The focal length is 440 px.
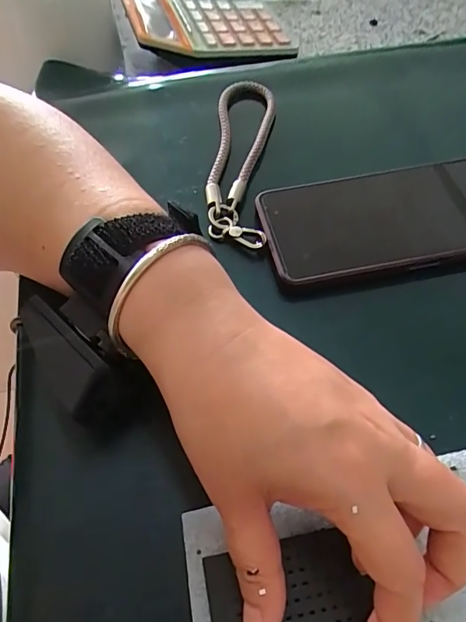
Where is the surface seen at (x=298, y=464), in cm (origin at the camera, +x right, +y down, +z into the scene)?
(2.2, 5.3, 15.0)

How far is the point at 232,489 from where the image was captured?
16.2 cm

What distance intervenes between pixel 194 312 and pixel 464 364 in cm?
33.3

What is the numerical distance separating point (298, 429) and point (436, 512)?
0.207 feet

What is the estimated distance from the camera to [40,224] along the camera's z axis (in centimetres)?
20.2

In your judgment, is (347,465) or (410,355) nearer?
(347,465)

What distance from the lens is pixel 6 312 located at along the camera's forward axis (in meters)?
1.103

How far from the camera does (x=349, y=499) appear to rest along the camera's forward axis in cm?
14.7

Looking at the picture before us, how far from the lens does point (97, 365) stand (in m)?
0.189

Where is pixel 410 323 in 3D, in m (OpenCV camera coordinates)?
(0.157, 0.011, 0.388)

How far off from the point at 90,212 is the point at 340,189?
18.1 cm

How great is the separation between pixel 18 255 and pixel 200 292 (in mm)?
113

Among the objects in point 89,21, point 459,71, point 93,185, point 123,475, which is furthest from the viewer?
point 89,21

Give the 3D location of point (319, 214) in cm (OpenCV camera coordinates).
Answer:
(6.4, -7.1, 32.4)

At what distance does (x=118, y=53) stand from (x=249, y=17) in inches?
6.34

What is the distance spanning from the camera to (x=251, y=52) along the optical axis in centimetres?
47.8

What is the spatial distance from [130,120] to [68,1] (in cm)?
17.6

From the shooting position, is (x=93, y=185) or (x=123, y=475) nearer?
(x=93, y=185)

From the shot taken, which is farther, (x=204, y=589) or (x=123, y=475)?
(x=123, y=475)

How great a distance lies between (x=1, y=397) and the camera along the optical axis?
3.293 feet

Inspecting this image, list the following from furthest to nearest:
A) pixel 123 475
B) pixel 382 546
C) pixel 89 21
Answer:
pixel 89 21
pixel 123 475
pixel 382 546

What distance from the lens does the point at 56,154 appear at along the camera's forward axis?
0.219 metres

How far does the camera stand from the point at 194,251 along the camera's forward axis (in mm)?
189
